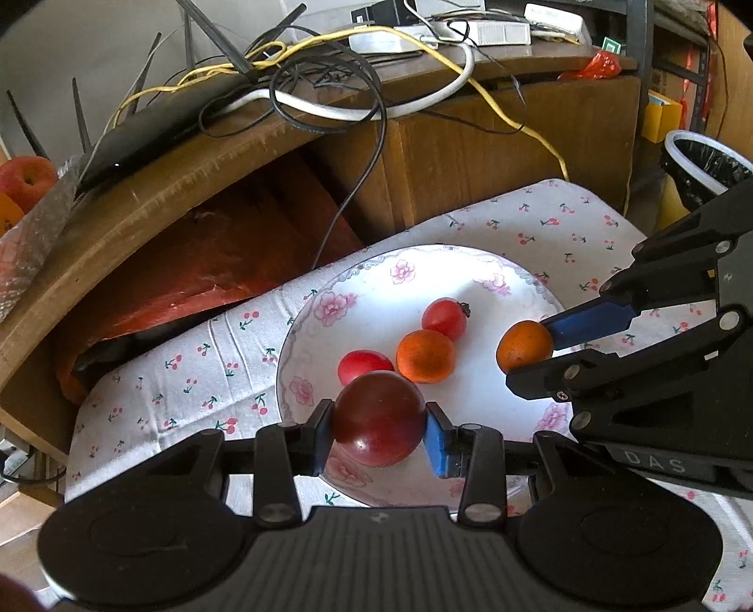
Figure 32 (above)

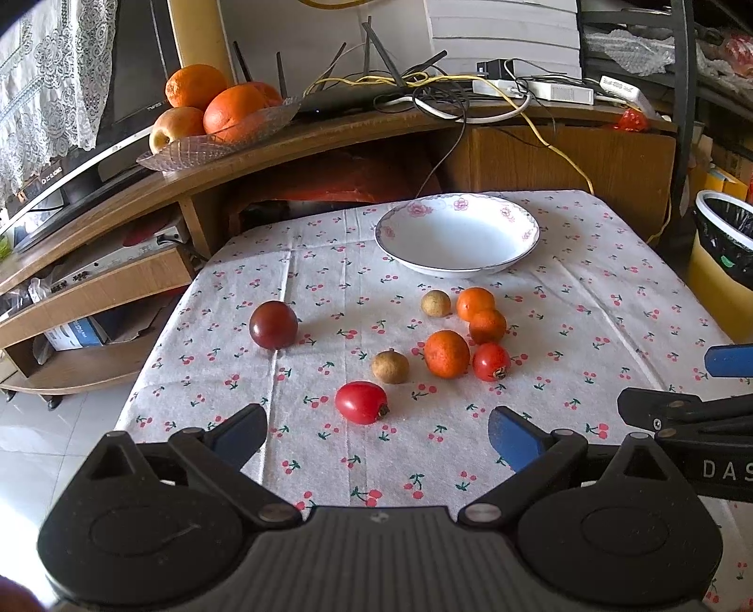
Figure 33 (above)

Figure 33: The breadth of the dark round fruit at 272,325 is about 1.7 inches.
